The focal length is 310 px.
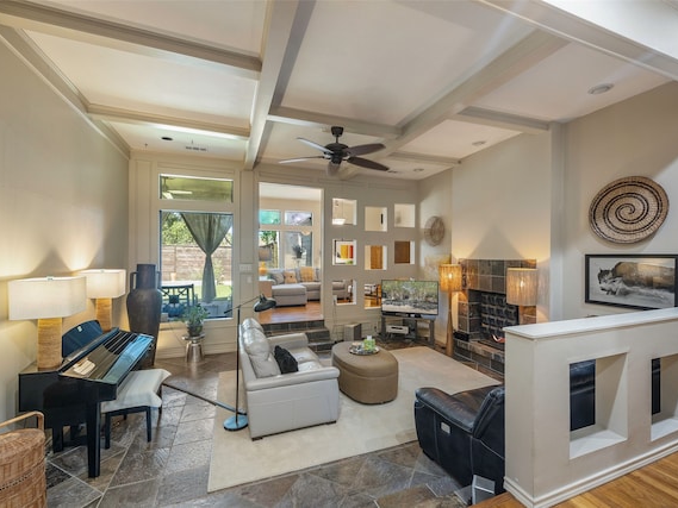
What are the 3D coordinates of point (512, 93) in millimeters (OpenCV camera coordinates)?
(1751, -1616, 3041)

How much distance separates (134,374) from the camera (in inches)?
119

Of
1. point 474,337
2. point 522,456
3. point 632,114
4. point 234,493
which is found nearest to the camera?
point 522,456

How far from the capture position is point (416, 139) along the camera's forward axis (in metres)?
4.37

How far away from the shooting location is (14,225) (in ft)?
7.64

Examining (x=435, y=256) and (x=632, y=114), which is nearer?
(x=632, y=114)

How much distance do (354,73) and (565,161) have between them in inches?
115

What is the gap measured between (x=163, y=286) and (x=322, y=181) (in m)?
3.35

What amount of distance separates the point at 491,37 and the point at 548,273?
2.85 meters

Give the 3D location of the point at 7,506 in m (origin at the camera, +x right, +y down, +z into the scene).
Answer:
(-1.72, 1.32, 1.66)

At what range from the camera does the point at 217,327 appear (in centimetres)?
537

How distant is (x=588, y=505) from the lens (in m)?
1.71

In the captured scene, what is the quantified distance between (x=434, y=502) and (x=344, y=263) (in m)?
4.45

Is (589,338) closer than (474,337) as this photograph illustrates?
Yes

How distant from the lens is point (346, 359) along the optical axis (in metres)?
3.70

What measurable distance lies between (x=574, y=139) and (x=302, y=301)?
630 centimetres

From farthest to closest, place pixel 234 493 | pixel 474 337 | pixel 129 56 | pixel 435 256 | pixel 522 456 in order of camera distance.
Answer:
pixel 435 256, pixel 474 337, pixel 129 56, pixel 234 493, pixel 522 456

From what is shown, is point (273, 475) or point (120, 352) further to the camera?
point (120, 352)

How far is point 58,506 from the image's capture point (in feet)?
6.83

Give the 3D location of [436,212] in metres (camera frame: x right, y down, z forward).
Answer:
(1.96, -0.83, 6.10)

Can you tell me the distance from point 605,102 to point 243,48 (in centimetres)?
370

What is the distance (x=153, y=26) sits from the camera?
2223 mm

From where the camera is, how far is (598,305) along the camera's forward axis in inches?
135
